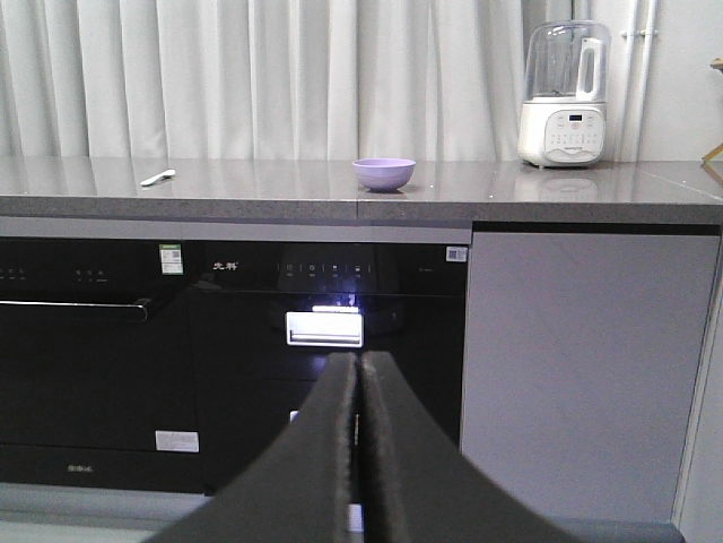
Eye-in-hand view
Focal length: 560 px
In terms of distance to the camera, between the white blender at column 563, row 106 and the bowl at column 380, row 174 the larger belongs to the white blender.
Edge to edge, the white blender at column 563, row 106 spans 0.19 m.
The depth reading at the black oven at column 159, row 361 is 1.23 m.
